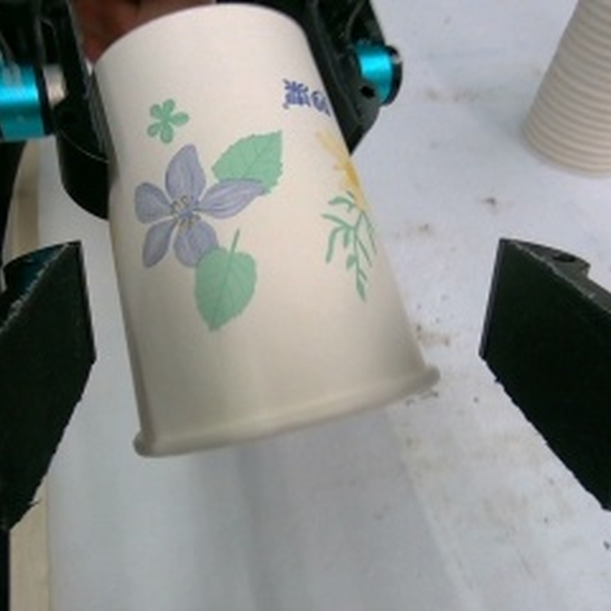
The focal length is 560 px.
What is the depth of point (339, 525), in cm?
20.4
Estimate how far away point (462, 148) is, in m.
0.36
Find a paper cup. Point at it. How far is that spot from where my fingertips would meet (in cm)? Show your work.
Where the fingertips would meet: pixel (288, 337), depth ≈ 11.2 cm
Paper cup: pixel (273, 337), depth ≈ 10.7 cm
Forward = object depth − fingertip depth = 10.7 − 11.2 = -0.5 cm
Right of the fingertips ≈ -0.3 cm
Down from the fingertips ≈ 0.0 cm
Total distance = √(forward² + right² + down²) = √((-0.5)² + (-0.3)² + 0.0²) = 0.6 cm
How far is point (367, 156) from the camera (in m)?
0.35
